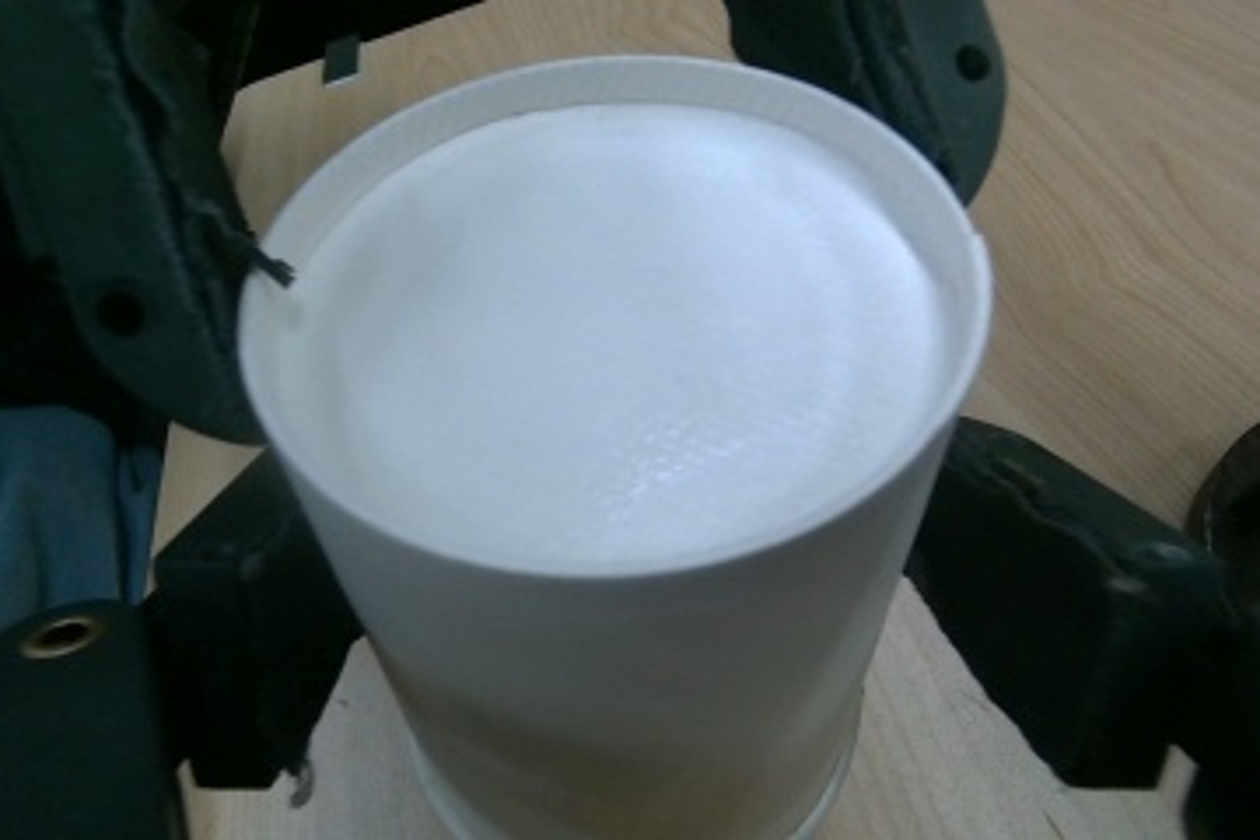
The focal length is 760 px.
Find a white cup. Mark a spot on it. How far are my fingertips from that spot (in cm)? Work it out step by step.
Where the fingertips would meet: pixel (639, 463), depth ≈ 11.2 cm
White cup: pixel (610, 358), depth ≈ 6.3 cm
Ahead = object depth - fingertip depth = 6.3 - 11.2 = -4.9 cm
Right of the fingertips ≈ -0.6 cm
Down from the fingertips ≈ -1.2 cm
Total distance = sqrt(ahead^2 + right^2 + down^2) = sqrt((-4.9)^2 + (-0.6)^2 + (-1.2)^2) = 5.1 cm
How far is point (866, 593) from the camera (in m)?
0.068
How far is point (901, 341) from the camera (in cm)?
6.1
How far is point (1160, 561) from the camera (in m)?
0.065
